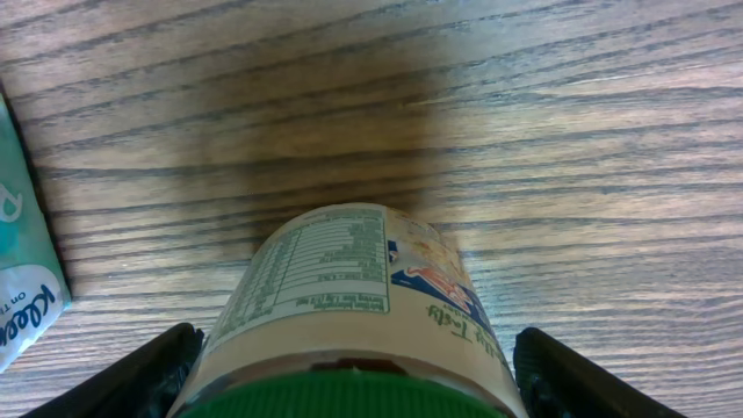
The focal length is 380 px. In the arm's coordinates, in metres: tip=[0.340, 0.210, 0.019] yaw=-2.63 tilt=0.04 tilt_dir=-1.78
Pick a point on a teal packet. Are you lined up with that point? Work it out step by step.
Teal packet: pixel (35, 294)
Spot straight below the gripper: (366, 288)
Offset right in the picture ≈ -0.089 m
Offset up in the picture ≈ 0.009 m
Picture right, in the arm's axes = (cos(yaw), sin(yaw)) = (cos(-2.63), sin(-2.63)) = (-0.872, -0.490)
Picture up, in the arm's axes = (-sin(yaw), cos(yaw)) = (0.490, -0.872)
Move = offset right · picture right + offset up · picture up = -0.089 · (-0.872, -0.490) + 0.009 · (0.490, -0.872) = (0.082, 0.036) m
Target = tip + move = (0.340, 0.210) + (0.082, 0.036) = (0.422, 0.246) m
Distance to move = √(0.082² + 0.036²) = 0.090 m
Lined up (within 0.02 m)? 0.090 ≥ 0.02, so no
